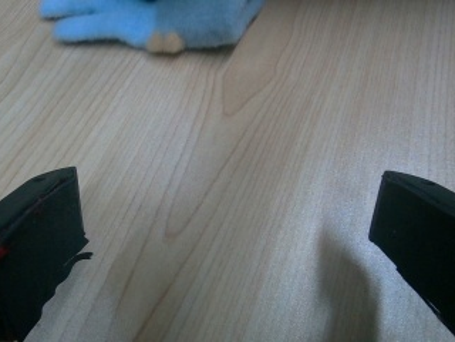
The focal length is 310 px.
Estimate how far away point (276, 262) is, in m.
0.102
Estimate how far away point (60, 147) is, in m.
0.134
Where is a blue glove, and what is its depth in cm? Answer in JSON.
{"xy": [159, 22], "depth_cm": 15.0}
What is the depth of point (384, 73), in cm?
14.1
